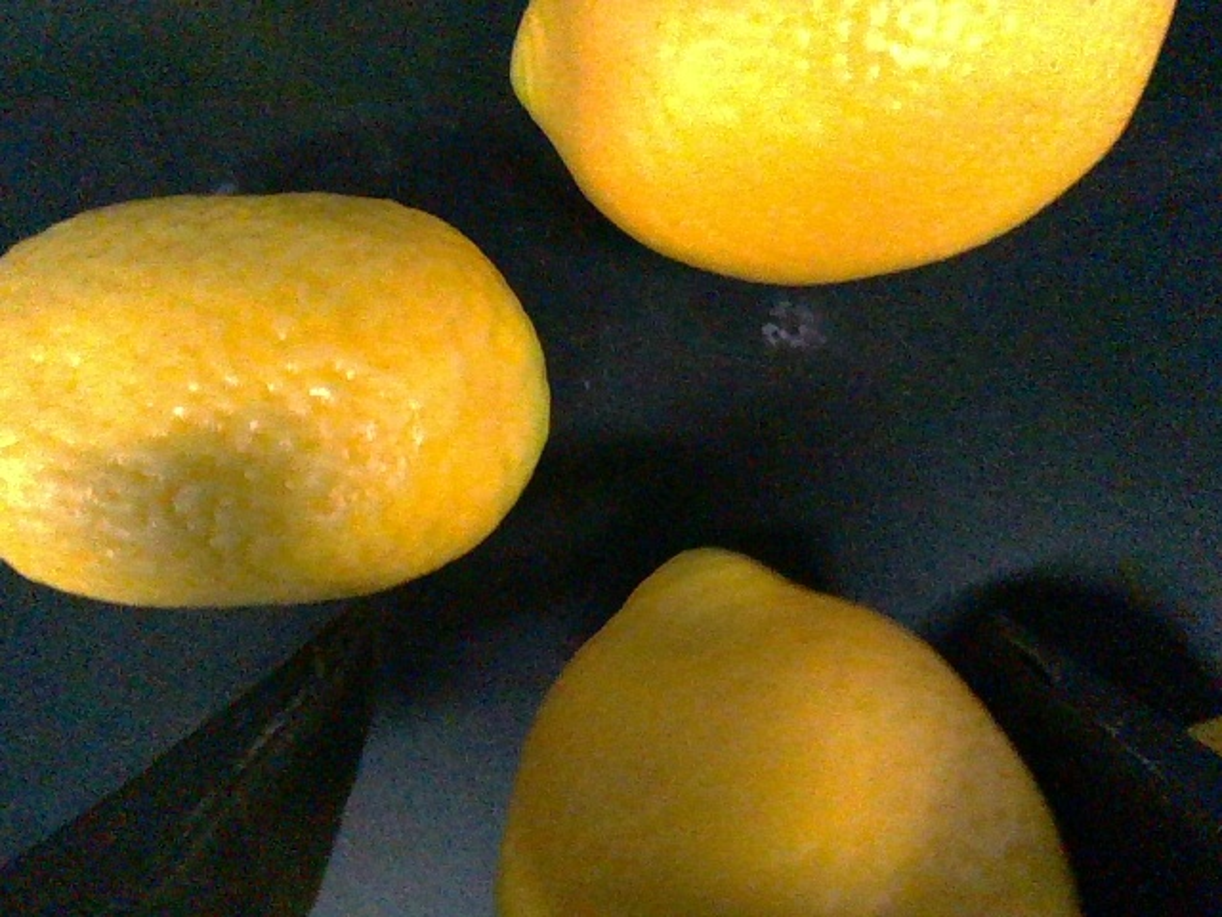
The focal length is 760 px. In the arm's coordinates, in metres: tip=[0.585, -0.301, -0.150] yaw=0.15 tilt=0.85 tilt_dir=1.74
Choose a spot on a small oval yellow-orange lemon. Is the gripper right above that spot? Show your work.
Small oval yellow-orange lemon: pixel (764, 765)
Going straight down, the gripper lands at: (670, 638)
Error right in the picture ≈ 0.007 m
Error up in the picture ≈ -0.014 m
Picture right, in the arm's axes = (cos(yaw), sin(yaw)) = (cos(0.15), sin(0.15)) = (0.989, 0.149)
Picture up, in the arm's axes = (-sin(yaw), cos(yaw)) = (-0.149, 0.989)
Move = error right × picture right + error up × picture up = 0.007 × (0.989, 0.149) + (-0.014) × (-0.149, 0.989) = (0.009, -0.013) m
Goal = tip + move = (0.585, -0.301) + (0.009, -0.013) = (0.594, -0.314) m
Length of the move = √(0.009² + (-0.013)²) = 0.016 m
Lined up (within 0.02 m)? 0.016 < 0.02, so yes
